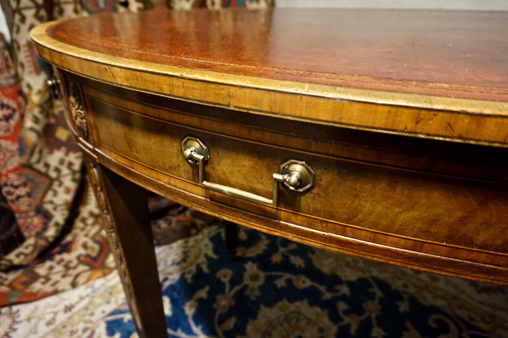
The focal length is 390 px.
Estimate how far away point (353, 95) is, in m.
0.283
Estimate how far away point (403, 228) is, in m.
0.331
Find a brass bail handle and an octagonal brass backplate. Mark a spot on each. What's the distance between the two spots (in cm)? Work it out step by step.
Brass bail handle: at (285, 174), depth ≈ 33.7 cm
Octagonal brass backplate: at (302, 171), depth ≈ 33.3 cm
Offset across the image ≈ 1.4 cm
Depth offset = 33.7 - 33.3 = 0.4 cm
Distance = √(offset across the image² + depth offset²) = √(1.4² + 0.4²) = 1.5 cm
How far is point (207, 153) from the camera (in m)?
0.369
